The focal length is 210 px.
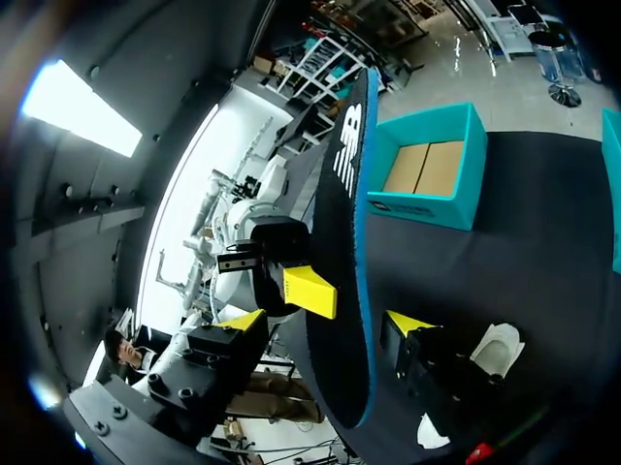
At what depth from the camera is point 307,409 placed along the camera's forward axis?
46.91 inches

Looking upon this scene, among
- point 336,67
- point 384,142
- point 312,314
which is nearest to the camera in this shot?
point 312,314

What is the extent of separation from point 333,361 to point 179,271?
512.4 cm

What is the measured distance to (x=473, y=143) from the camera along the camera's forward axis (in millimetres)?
335

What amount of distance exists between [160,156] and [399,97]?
15.383 feet

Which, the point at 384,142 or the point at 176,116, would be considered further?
the point at 176,116

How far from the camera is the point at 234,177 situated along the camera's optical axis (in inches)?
131.33

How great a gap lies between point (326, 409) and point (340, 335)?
1.965ft

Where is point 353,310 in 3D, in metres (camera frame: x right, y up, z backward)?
(0.014, -0.036, -0.096)

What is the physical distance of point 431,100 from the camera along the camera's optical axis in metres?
1.768

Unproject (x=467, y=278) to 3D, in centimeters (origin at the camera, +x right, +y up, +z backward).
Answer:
(30.3, -8.6, -35.6)

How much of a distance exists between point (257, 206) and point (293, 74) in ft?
14.695

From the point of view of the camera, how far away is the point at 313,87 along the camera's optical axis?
135.38 inches

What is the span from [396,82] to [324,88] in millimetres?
1494

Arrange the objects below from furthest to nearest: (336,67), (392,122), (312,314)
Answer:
(336,67)
(392,122)
(312,314)

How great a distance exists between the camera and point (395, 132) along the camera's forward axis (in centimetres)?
61.7

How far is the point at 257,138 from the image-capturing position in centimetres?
334.2

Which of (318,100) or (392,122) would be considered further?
(318,100)

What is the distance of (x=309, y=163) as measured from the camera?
152.1 centimetres

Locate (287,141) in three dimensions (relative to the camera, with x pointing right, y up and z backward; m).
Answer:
(-0.685, 1.737, -3.331)

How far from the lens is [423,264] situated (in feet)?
1.520

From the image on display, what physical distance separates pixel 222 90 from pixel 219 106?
389 millimetres

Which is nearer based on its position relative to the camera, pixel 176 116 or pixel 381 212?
pixel 381 212
